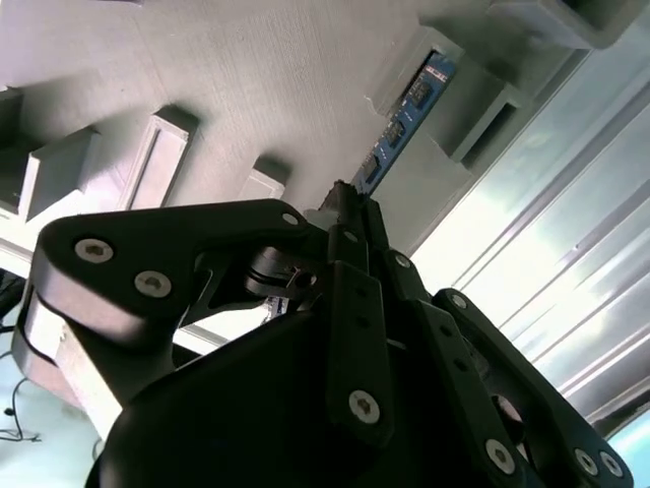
I want to know how far the spot at (333, 138) is from the camera.
Answer:
Looks like 18.4 cm.
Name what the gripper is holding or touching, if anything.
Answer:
A thin blue circuit board with black chips
For this image, determine the depth of the point at (203, 80).
Answer:
Around 17.2 cm.
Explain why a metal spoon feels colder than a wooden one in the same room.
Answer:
Metal conducts heat away from your hand faster than wood does, even though both are at the same temperature.
Of the spot at (83, 311) and the blue-edged stick at (406, 113), is the latter farther from the camera?
Answer:
yep
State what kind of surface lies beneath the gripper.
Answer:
A flat grey surface with raised grey fixtures
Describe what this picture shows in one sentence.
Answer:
A black robotic gripper holds a narrow blue circuit board with dark chips over a grey surface fitted with several raised grey blocks or holders, with shiny ribbed metal off to the right.
